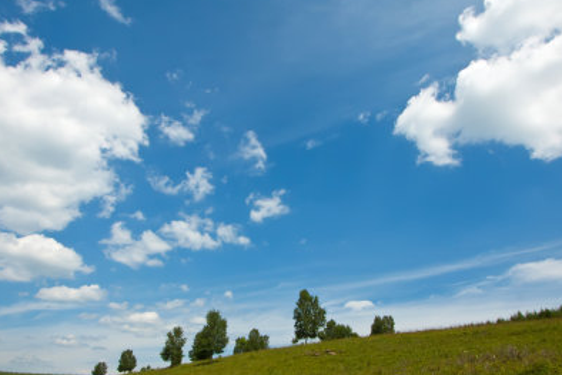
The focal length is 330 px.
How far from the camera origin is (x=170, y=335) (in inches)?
2664

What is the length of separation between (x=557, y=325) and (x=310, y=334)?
41.9 metres

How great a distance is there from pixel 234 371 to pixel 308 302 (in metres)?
36.7

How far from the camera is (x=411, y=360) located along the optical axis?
23613 millimetres

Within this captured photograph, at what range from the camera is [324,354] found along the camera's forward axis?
34.6 meters

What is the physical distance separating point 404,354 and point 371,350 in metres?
5.79

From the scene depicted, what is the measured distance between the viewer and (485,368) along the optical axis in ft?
47.5

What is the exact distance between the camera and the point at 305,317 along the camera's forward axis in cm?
6479

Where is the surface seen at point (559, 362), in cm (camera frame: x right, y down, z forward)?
(1134, 735, 1316)

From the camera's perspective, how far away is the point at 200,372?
1377 inches

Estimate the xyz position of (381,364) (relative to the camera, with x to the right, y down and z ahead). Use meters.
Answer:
(7.62, 13.85, 24.24)

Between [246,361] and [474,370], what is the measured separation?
103ft

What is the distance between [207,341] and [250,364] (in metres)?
26.1

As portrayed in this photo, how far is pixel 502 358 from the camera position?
647 inches

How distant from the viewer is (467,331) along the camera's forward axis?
3682cm

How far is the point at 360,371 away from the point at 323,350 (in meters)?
18.3

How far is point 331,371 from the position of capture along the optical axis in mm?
24045

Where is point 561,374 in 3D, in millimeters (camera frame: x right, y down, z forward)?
(10333, 7081, 11876)
